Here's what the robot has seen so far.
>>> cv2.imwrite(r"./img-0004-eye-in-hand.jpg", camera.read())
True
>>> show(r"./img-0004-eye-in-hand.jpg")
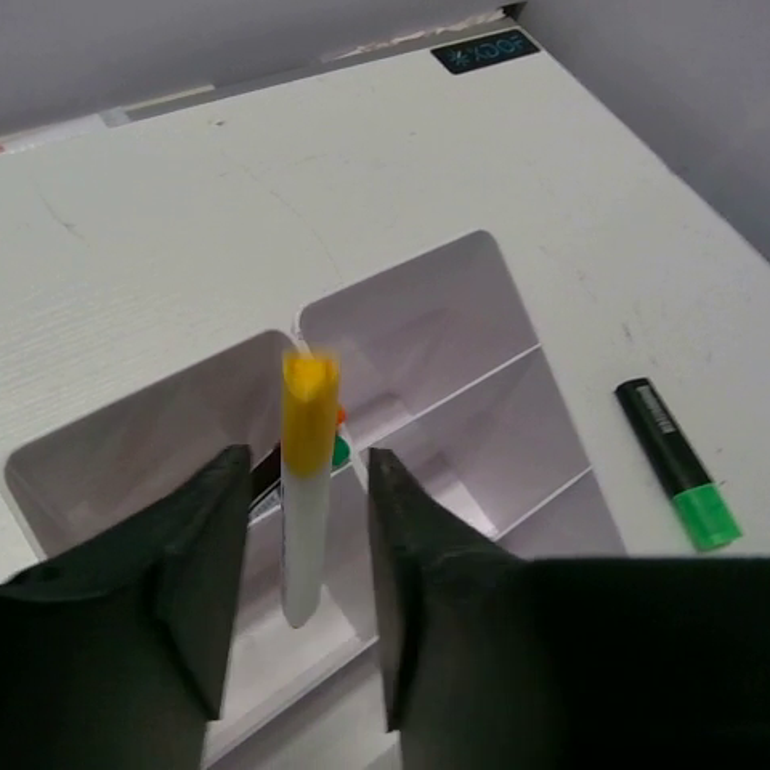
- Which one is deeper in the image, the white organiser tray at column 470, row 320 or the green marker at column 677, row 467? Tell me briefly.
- Probably the green marker.
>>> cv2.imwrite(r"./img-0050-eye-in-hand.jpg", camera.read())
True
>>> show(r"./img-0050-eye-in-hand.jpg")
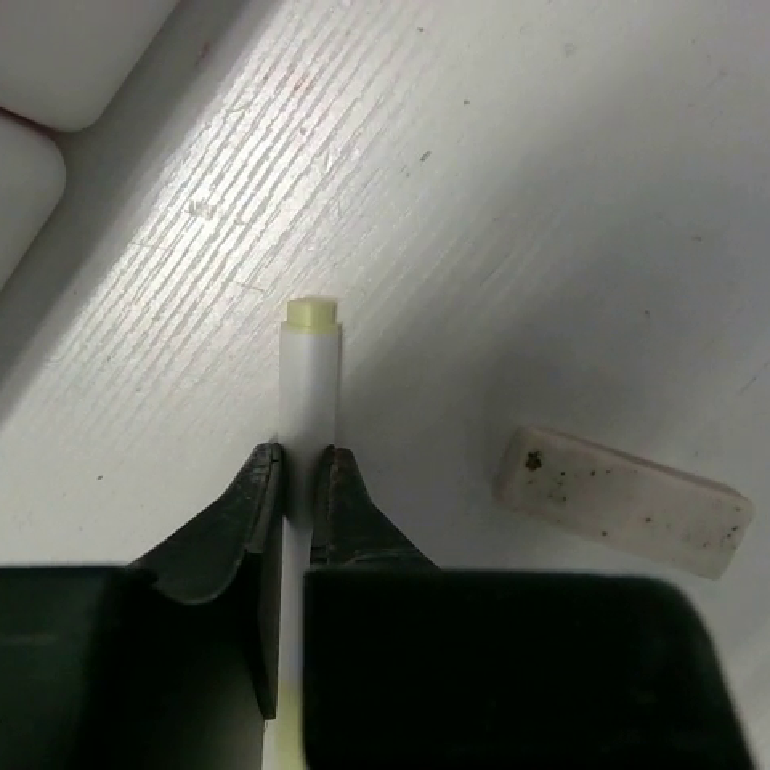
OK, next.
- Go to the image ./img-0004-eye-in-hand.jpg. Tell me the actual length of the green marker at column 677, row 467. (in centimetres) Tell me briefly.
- 10.5 cm.
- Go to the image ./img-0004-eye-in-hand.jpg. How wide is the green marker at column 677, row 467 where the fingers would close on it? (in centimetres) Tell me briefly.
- Approximately 2.5 cm.
